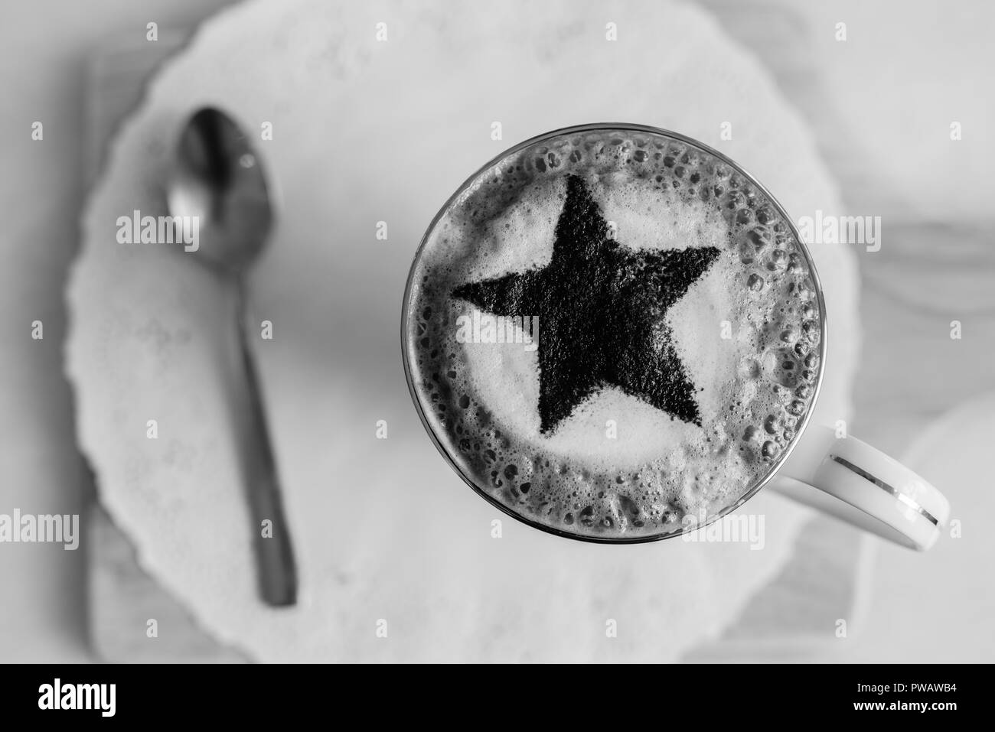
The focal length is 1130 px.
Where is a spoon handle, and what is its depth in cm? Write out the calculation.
Position in the image: (265, 487)
Opposite edges: (236, 284), (281, 603)
Apparent size = √((281 − 236)² + (603 − 284)²) = 322 px
Physical size ≈ 7.9 cm
Depth = focal length × physical size / apparent size = 1130 × 7.9 / 322 = 27.7 cm
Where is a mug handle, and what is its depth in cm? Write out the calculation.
Position in the image: (862, 487)
Opposite edges: (788, 456), (945, 525)
Apparent size = √((945 − 788)² + (525 − 456)²) = 171 px
Physical size ≈ 3.5 cm
Depth = focal length × physical size / apparent size = 1130 × 3.5 / 171 = 23.1 cm
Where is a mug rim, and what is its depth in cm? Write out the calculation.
Position in the image: (783, 218)
Opposite edges: (517, 143), (715, 519)
Apparent size = √((715 − 517)² + (519 − 143)²) = 425 px
Physical size ≈ 8.7 cm
Depth = focal length × physical size / apparent size = 1130 × 8.7 / 425 = 23.1 cm
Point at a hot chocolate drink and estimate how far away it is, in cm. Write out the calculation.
Position in the image: (613, 333)
Opposite edges: (413, 268), (813, 396)
Apparent size = √((813 − 413)² + (396 − 268)²) = 420 px
Physical size ≈ 8.4 cm
Depth = focal length × physical size / apparent size = 1130 × 8.4 / 420 = 22.6 cm
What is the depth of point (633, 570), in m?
0.28
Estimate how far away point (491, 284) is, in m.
0.23
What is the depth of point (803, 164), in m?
0.28
